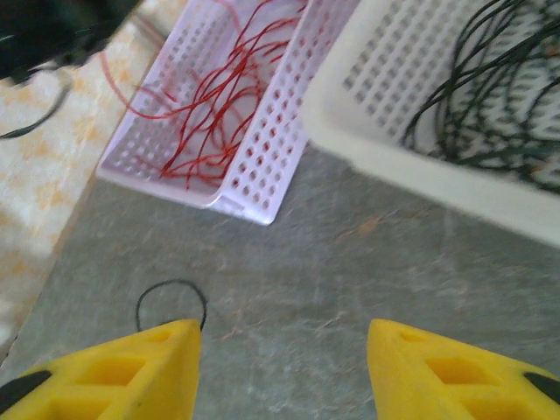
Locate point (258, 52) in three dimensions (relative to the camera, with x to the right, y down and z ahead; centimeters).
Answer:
(-3.4, -21.0, 46.3)

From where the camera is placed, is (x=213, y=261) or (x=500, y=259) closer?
(x=500, y=259)

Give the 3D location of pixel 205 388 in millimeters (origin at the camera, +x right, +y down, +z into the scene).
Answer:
(-70, 163, 305)

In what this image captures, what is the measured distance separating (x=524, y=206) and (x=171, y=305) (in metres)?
0.343

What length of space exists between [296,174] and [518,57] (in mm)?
201

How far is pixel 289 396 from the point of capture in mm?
259

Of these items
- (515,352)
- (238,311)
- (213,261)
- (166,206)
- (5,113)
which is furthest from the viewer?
(5,113)

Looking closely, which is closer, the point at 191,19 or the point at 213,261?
the point at 213,261

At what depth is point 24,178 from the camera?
0.610m

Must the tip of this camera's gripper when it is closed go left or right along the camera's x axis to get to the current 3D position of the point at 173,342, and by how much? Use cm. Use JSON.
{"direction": "left", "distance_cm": 2.5}

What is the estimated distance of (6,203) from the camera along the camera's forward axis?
1.954 ft

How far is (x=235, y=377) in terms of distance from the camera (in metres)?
0.292

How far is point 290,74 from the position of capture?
0.306 meters

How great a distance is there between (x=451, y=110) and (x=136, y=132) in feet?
1.244

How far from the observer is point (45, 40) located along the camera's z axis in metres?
0.230

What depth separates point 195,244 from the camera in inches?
15.43

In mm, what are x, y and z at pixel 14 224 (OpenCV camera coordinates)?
(-482, 31, 607)

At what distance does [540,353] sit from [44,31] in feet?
1.194

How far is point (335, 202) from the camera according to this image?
30.6cm

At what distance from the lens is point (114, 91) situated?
0.706 m

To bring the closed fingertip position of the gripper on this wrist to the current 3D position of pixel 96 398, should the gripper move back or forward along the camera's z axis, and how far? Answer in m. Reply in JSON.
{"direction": "back", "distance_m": 0.036}

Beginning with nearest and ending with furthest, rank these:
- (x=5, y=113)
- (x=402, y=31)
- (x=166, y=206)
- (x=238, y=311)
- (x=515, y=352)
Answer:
(x=515, y=352)
(x=402, y=31)
(x=238, y=311)
(x=166, y=206)
(x=5, y=113)

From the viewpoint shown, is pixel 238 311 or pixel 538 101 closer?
pixel 538 101

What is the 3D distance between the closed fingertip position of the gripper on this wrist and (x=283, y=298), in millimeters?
208

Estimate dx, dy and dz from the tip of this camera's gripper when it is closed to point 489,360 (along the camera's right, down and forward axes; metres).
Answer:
(0.041, -0.005, -0.026)

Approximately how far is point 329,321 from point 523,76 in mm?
230

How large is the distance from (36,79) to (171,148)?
13.14 inches
